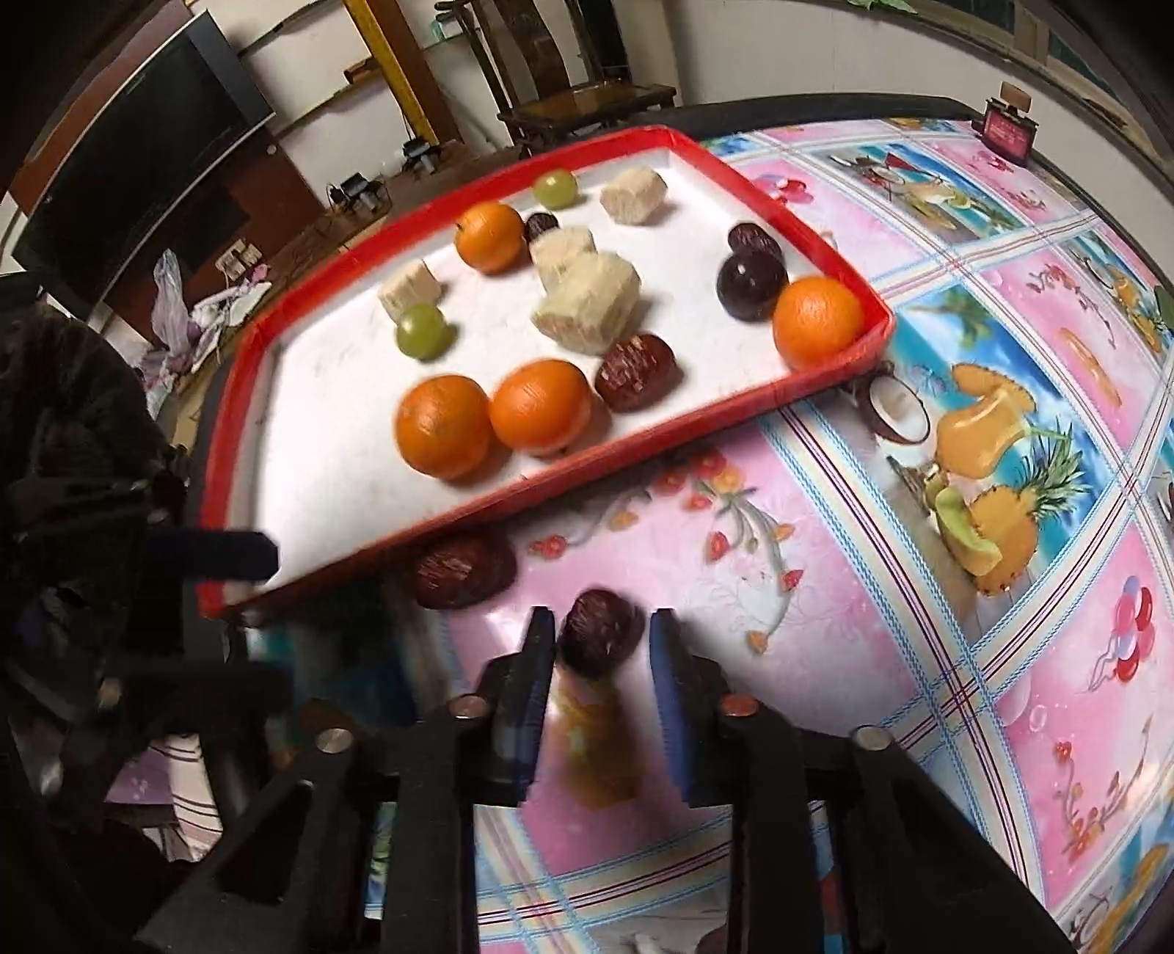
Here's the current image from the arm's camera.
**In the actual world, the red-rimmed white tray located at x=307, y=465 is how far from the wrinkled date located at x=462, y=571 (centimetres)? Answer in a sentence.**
The distance from the red-rimmed white tray located at x=307, y=465 to the wrinkled date located at x=462, y=571 is 12.0 cm.

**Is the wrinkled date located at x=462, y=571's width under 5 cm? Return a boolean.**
true

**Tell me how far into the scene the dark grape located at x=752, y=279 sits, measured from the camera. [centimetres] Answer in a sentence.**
In camera coordinates, the dark grape located at x=752, y=279 has a depth of 14.7 cm.

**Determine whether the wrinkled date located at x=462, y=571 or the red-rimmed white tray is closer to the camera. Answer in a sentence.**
Of the red-rimmed white tray and the wrinkled date located at x=462, y=571, the one nearer the lens is the wrinkled date.

